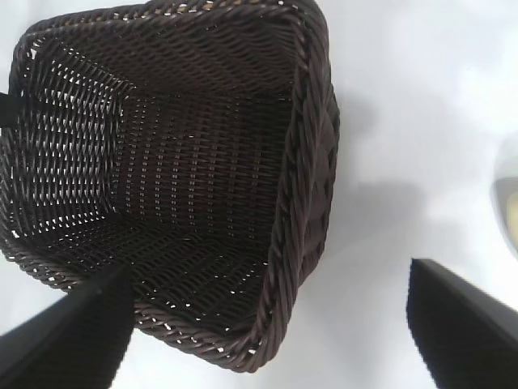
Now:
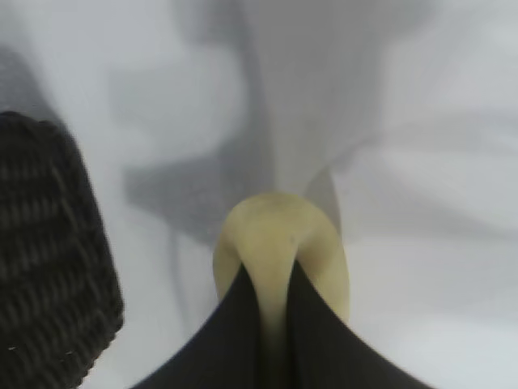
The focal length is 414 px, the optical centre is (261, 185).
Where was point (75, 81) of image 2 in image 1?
[359, 69]
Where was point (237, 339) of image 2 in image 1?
on the gripper
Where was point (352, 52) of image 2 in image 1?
out of view
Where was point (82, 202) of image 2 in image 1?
[334, 155]
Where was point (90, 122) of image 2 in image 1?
[360, 100]
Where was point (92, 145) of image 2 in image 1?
[354, 117]
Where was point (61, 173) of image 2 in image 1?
[334, 127]
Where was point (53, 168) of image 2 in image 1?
[333, 121]
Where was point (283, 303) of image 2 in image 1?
on the gripper
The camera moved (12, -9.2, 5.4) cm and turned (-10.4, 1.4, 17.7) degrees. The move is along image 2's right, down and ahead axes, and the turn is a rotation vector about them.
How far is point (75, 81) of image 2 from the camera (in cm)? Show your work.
Same point in image 1: (359, 69)
Lens distortion: small
Corrected for the turn = (359, 69) rotated by (10.4, -1.4, -17.7) degrees = (301, -41)
Parallax in x = 301 - 75 = 226 px
Pixels from centre = 301 - 261 = 40 px
Depth = (focal length × move right - pixels from centre × move ahead) / parallax = (414 × 12 - 40 × 5.4) / 226 = (4968 - 216) / 226 = 4752 / 226 = 21.0 cm
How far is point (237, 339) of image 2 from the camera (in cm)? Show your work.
Same point in image 1: it moves with the camera, so can't triangulate
Estimated depth ≈ 7.9 cm
